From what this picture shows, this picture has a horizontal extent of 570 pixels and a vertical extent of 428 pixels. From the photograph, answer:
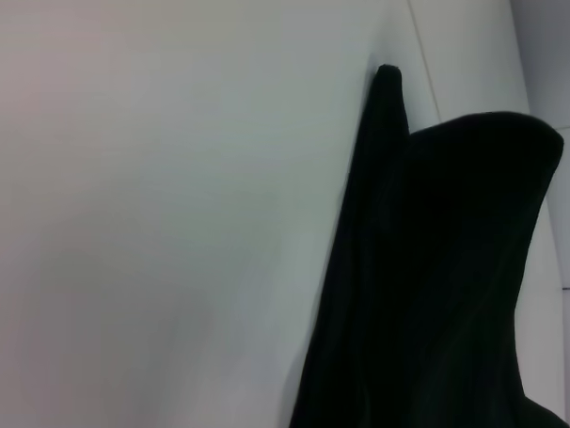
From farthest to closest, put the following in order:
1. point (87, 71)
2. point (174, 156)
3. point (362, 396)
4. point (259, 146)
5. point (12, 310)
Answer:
point (362, 396), point (259, 146), point (174, 156), point (87, 71), point (12, 310)

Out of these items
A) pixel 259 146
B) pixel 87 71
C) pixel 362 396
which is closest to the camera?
pixel 87 71

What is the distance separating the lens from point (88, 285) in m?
0.12

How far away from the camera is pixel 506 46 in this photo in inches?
31.43

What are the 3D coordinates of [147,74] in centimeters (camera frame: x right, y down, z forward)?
(-3.5, -3.5, 14.5)

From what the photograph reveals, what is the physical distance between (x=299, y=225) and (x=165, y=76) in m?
0.08

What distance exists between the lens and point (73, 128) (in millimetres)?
122

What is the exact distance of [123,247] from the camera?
0.432 feet

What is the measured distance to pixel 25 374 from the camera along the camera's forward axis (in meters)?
0.11

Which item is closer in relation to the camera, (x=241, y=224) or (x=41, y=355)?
(x=41, y=355)

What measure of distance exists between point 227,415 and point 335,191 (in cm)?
11.3

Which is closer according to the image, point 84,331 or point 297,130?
point 84,331

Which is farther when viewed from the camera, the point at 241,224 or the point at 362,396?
the point at 362,396

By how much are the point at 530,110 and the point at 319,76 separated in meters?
0.88

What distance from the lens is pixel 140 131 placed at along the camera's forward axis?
0.459 ft

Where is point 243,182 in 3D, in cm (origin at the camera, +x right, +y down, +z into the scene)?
(-1.3, -1.0, 17.9)

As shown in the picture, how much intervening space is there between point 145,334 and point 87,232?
0.096 feet

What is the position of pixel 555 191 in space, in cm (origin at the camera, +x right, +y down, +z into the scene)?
(50.8, -4.2, 109.8)

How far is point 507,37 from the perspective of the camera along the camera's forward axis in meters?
0.82

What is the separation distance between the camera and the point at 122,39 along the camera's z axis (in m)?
0.14

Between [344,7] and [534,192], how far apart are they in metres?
0.13

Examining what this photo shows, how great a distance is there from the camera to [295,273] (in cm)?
20.5

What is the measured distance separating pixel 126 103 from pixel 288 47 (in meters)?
0.10
